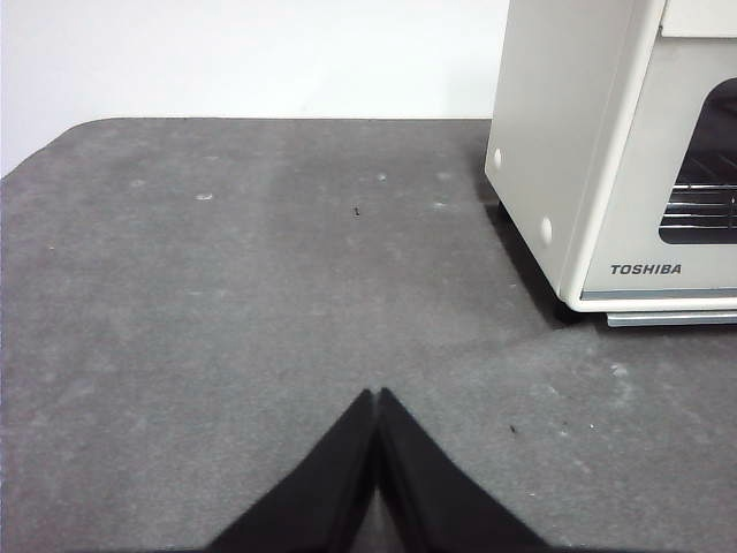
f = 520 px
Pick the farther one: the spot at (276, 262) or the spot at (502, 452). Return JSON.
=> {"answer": "spot at (276, 262)"}
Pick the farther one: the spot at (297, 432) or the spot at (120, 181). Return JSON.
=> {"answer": "spot at (120, 181)"}
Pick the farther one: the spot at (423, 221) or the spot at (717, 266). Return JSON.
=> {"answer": "spot at (423, 221)"}
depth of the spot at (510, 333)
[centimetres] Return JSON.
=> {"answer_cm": 33.2}
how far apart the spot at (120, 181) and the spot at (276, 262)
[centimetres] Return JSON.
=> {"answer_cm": 22.7}
